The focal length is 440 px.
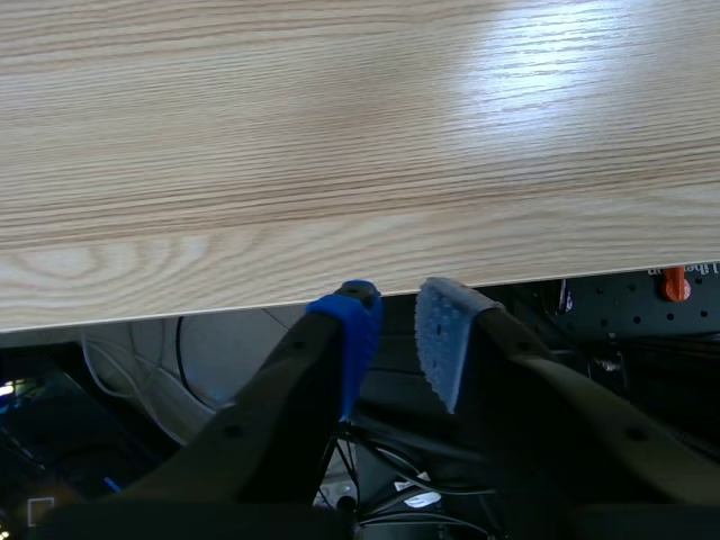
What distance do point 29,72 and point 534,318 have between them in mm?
390

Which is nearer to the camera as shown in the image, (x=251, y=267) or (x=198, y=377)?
(x=251, y=267)

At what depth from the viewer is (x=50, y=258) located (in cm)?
19.7

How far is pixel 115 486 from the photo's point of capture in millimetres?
736

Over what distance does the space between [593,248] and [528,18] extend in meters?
0.11

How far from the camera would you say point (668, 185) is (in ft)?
0.62

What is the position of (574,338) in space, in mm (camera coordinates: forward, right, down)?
(396, 190, 53)

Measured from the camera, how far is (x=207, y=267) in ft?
0.64

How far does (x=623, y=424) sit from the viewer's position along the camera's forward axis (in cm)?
8.1

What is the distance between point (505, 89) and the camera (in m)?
0.20

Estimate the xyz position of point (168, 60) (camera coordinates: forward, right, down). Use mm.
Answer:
(203, -90, -102)

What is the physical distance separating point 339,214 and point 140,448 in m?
0.81

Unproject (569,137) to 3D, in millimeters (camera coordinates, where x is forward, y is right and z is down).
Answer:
(194, 91, -62)

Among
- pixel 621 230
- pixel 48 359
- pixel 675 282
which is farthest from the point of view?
pixel 48 359

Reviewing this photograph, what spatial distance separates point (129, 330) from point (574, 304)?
2.838 ft

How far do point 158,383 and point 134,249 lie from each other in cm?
81.7

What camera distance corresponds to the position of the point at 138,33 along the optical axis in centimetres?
20.5

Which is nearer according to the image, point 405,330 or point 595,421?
point 595,421

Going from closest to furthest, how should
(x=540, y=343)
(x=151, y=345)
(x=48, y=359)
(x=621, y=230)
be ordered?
(x=540, y=343)
(x=621, y=230)
(x=48, y=359)
(x=151, y=345)

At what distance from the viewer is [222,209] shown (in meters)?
0.20

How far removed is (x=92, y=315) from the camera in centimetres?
19.4

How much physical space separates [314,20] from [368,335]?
15.2cm
